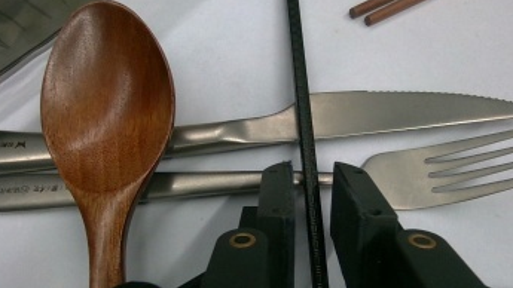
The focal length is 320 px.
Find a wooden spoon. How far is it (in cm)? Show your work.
Position in the image: (107, 91)
Endpoints: (51, 152), (162, 152)
Span in the image = 162 - 51 = 111 px
Real span ≈ 3.5 cm
Distance from the camera = focal length · real span / span in the image = 320 · 3.5 / 111 = 10.1 cm
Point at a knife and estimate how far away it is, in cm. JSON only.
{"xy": [350, 113], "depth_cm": 12.6}
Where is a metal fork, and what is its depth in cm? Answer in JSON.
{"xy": [417, 178], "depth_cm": 12.0}
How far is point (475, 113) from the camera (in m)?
0.128
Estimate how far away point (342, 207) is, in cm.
8.6
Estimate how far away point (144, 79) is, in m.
0.110
